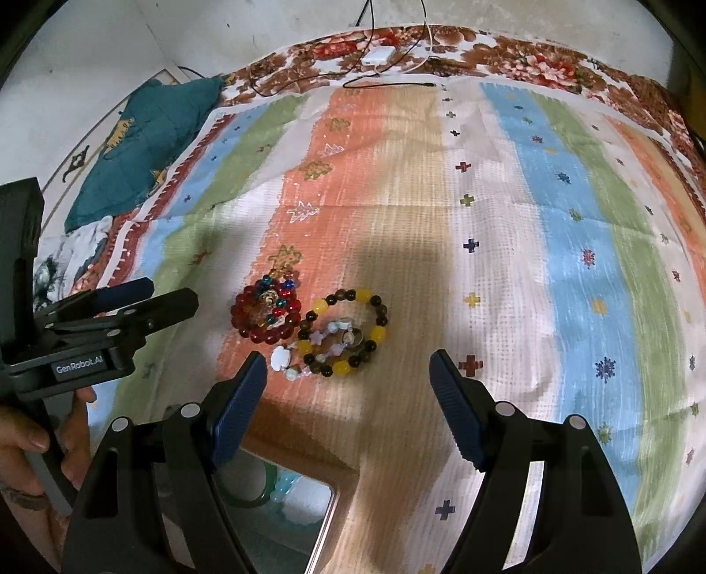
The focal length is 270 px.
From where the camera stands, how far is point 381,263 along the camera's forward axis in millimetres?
258

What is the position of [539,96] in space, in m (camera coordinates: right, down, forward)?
(0.404, -0.414, 0.364)

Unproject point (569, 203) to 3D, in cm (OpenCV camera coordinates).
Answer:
(25.7, -10.1, 23.2)

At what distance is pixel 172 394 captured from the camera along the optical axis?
227 millimetres

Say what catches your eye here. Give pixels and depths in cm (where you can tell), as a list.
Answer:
- yellow-and-brown bracelet (353, 318)
- dark red bracelet (247, 322)
- tan box (336, 481): 12.4 cm
- pale blue bracelet (279, 487)

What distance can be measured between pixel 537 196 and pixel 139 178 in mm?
759

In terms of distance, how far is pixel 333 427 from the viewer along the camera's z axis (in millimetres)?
195

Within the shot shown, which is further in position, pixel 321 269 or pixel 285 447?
pixel 321 269

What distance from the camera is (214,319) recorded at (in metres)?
0.267

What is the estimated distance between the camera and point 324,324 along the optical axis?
0.787 feet

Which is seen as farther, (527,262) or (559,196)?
(559,196)

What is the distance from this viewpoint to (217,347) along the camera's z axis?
0.816ft

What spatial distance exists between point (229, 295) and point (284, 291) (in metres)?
0.072

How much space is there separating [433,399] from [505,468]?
0.480 ft

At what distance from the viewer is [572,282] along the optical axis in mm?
197

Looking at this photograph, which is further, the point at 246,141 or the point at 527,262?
the point at 246,141

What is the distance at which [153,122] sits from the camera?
1.722 feet

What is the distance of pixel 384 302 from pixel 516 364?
0.127m
